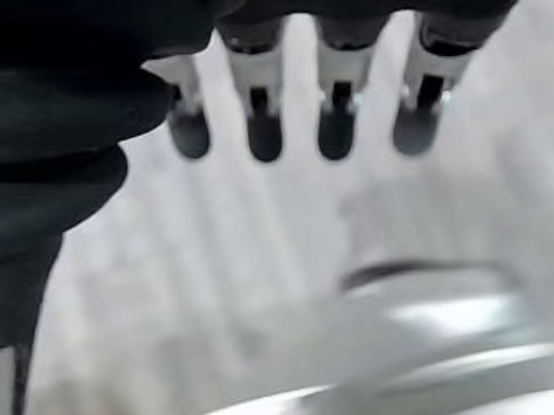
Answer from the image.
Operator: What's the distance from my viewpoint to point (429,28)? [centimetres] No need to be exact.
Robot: 12 centimetres
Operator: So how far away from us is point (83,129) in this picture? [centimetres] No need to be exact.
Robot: 6 centimetres
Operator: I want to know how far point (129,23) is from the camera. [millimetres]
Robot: 60 millimetres
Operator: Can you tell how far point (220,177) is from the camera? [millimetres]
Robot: 605 millimetres
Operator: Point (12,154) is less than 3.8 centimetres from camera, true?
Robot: No
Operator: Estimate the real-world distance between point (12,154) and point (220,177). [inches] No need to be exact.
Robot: 22 inches
